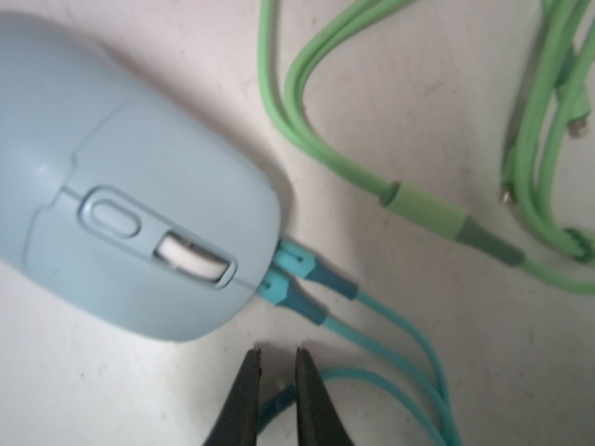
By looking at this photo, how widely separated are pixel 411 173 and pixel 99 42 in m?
0.115

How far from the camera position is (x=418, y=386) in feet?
0.357

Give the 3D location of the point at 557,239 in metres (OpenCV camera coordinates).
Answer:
(0.102, 0.006, 0.107)

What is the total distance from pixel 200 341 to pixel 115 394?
3.6 centimetres

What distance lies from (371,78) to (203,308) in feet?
0.300

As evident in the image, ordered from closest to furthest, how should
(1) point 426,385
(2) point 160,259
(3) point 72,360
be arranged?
1. (2) point 160,259
2. (3) point 72,360
3. (1) point 426,385

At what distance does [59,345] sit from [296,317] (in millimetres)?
86

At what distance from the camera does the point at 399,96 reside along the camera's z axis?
0.311ft

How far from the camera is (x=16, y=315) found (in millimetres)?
80

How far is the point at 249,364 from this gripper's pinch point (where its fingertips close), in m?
0.016

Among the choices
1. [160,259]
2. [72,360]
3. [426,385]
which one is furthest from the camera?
[426,385]

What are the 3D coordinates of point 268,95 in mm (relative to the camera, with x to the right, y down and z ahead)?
(-10, -41, 85)

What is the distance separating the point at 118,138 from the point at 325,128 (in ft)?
0.212

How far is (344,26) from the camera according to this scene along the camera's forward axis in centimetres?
8.7

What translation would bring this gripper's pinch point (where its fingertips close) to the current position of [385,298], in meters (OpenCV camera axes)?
(0.042, -0.022, 0.008)

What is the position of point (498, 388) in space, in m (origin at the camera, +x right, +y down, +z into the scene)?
(0.086, 0.066, 0.116)

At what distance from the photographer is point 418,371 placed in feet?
0.354

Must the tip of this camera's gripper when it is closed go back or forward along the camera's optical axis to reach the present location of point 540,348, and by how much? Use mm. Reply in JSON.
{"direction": "forward", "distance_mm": 22}

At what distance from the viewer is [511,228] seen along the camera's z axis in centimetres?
10.8

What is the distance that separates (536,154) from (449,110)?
0.041 meters

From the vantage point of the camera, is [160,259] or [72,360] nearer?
[160,259]

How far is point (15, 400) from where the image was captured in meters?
0.082

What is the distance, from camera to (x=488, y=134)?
0.336 feet

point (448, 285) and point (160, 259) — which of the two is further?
point (448, 285)

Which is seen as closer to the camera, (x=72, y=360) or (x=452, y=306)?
(x=72, y=360)

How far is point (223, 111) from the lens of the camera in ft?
0.275

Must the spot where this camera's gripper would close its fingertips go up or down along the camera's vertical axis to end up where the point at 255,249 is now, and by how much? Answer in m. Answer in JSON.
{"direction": "up", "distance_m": 0.043}
